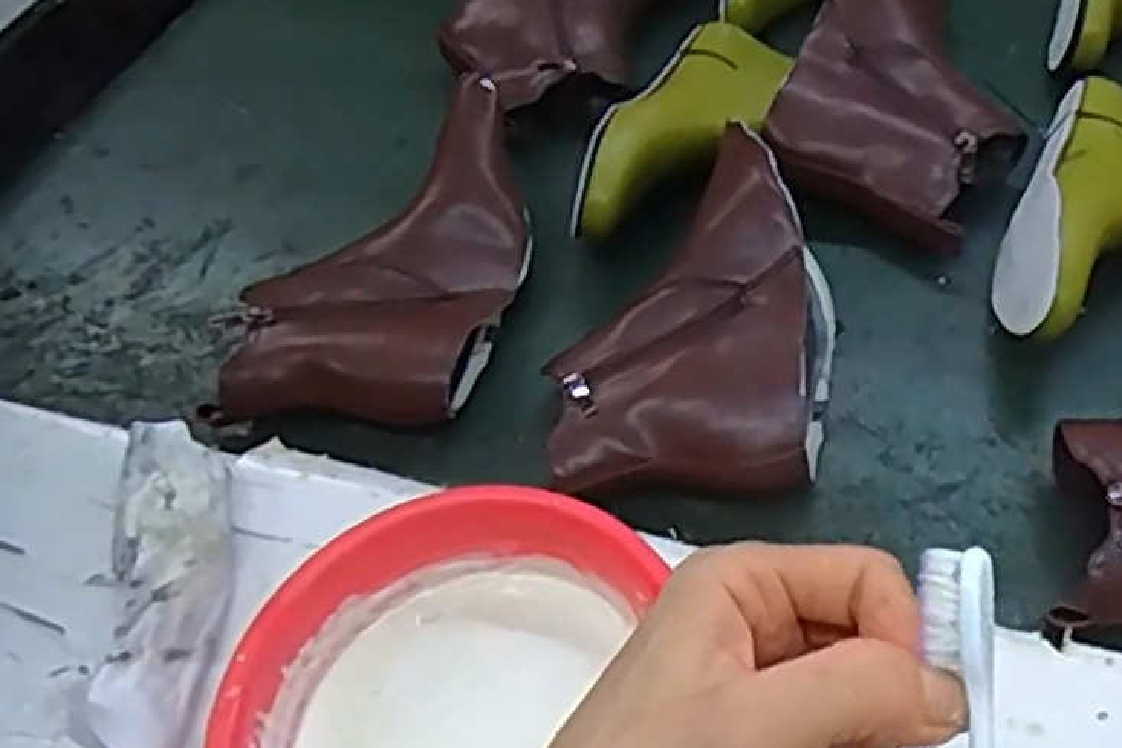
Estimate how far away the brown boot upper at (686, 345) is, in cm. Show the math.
Edge pixels: (728, 125), (726, 496)
Actual span ≈ 21.3 cm
Apparent span = √((728 − 726)² + (496 − 125)²) = 371 px
Focal length ≈ 1090 px
Distance = focal length × actual span / apparent span = 1090 × 21.3 / 371 = 62.6 cm
